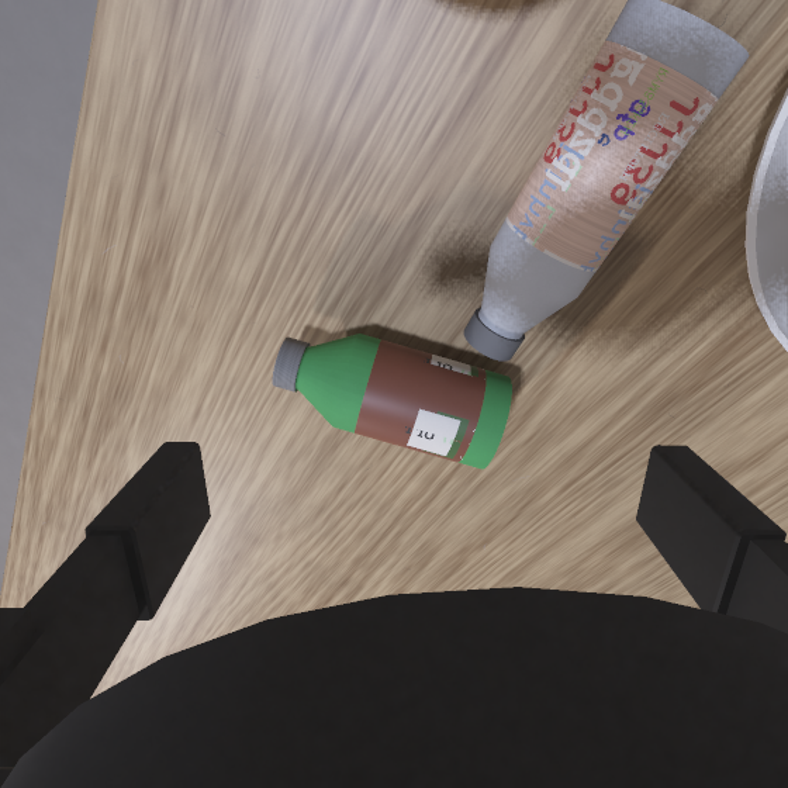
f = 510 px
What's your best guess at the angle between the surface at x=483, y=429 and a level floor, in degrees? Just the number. 24
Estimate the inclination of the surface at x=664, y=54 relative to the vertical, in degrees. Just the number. 70
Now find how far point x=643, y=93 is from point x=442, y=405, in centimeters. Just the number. 16
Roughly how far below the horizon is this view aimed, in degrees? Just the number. 55
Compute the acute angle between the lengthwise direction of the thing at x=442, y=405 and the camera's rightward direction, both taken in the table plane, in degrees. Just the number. 14
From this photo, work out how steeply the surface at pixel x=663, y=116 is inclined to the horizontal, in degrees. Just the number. 8
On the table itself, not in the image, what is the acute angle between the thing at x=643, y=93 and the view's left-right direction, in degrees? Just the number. 67
